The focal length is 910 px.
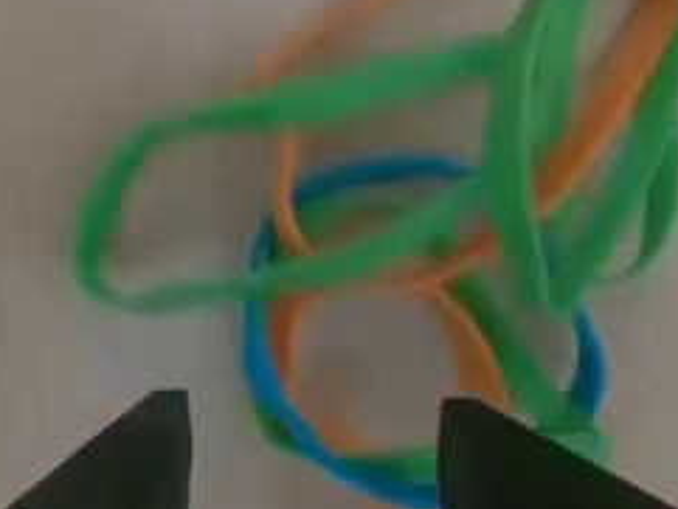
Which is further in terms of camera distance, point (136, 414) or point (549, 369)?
point (549, 369)

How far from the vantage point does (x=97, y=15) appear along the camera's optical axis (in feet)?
0.400

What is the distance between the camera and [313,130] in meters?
0.135

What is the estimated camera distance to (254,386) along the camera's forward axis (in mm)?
134

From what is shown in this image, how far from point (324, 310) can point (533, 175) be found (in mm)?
38

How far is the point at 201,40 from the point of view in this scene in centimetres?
12.7

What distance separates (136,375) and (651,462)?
0.097 metres

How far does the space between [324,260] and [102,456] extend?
5.5 centimetres

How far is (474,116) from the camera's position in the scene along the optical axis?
141 mm

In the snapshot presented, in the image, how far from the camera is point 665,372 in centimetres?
16.9

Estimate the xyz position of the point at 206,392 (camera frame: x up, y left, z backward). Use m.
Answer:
(-0.022, 0.021, -0.144)

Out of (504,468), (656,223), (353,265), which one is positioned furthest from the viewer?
(656,223)

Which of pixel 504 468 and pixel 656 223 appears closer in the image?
pixel 504 468

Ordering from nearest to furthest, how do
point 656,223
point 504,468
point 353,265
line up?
point 504,468 → point 353,265 → point 656,223

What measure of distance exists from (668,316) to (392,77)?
2.73 inches

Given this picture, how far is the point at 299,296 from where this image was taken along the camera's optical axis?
13.4 cm

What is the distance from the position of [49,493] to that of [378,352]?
8.2 centimetres

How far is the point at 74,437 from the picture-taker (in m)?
0.140

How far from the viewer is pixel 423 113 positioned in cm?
13.9

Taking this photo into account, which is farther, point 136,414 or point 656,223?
point 656,223

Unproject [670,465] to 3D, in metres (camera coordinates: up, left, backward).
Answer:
(-0.039, -0.061, -0.176)

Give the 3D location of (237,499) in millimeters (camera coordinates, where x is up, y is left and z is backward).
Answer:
(-41, 17, -152)
